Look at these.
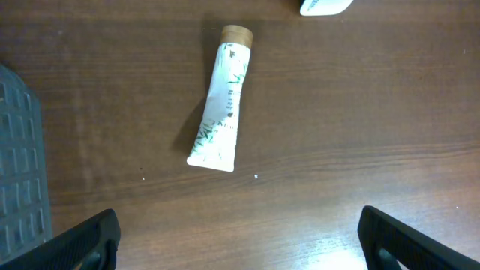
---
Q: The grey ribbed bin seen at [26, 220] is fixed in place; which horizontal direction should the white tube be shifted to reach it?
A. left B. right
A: A
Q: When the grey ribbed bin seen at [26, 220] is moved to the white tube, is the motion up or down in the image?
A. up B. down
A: A
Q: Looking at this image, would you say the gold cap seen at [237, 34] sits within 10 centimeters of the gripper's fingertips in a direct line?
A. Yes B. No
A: B
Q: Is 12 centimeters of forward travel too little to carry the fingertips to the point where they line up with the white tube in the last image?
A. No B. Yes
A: B
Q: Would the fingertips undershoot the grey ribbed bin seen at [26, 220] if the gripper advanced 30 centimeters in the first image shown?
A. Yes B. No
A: B
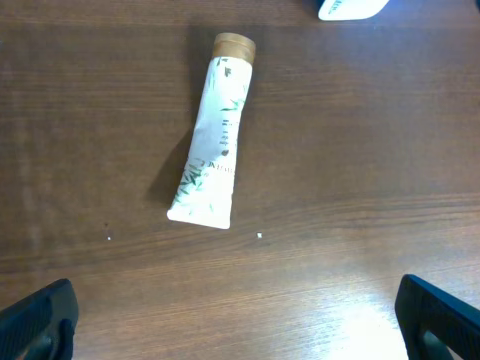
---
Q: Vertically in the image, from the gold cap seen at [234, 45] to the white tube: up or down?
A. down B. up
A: A
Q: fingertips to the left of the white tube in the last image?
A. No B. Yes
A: A
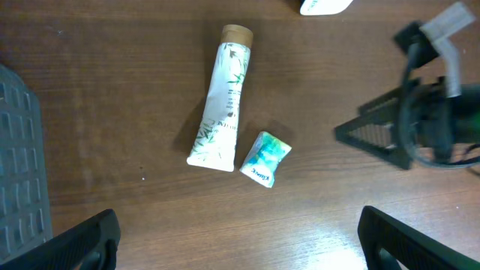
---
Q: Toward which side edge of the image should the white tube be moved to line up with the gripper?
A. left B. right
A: B
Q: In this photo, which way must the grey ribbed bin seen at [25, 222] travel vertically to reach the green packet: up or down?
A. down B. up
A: B
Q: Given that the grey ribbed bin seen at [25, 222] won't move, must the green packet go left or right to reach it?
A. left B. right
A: A
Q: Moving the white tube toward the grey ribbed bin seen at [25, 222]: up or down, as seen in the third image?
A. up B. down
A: B
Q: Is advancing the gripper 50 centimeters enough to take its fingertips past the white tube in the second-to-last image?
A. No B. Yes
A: B
